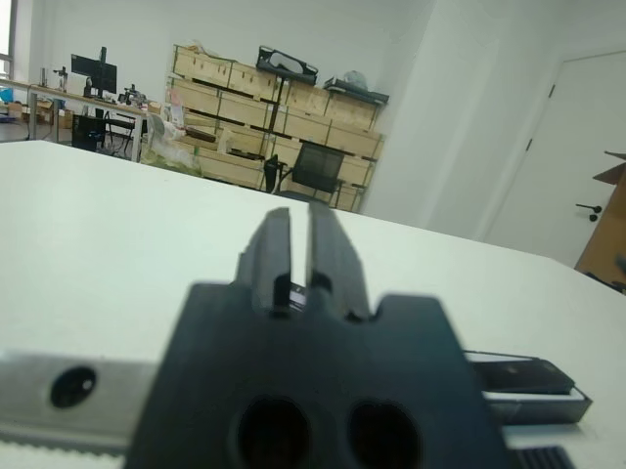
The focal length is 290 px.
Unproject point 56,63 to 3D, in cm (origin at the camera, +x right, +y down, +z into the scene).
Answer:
(-298.3, -212.5, 345.0)

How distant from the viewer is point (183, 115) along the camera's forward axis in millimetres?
2890

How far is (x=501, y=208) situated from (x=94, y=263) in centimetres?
354.1

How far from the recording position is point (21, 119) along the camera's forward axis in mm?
3749

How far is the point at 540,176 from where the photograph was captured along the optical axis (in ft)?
8.579

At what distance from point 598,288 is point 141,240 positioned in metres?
0.916

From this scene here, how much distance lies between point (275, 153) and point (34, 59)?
3265 millimetres

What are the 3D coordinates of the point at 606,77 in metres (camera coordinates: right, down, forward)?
(2.468, -1.273, 2.169)

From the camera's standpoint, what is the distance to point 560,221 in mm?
2341

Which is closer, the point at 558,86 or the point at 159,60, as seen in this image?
the point at 558,86

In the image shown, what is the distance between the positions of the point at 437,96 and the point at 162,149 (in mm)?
2639

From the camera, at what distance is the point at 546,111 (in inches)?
105.91

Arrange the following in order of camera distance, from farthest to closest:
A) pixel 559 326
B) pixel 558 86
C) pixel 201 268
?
pixel 558 86, pixel 559 326, pixel 201 268

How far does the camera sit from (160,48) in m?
3.361

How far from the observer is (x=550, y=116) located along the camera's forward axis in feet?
8.662

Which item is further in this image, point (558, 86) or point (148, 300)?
point (558, 86)

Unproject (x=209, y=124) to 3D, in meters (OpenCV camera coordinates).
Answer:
(-0.970, -1.222, 3.147)

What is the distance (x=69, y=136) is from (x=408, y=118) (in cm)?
398.2

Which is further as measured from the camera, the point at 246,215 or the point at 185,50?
the point at 185,50

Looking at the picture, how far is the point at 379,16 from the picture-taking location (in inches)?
126.59

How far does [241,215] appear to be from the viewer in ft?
1.643

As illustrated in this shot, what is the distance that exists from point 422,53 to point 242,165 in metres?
2.059

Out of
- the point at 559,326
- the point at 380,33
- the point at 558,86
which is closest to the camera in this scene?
the point at 559,326
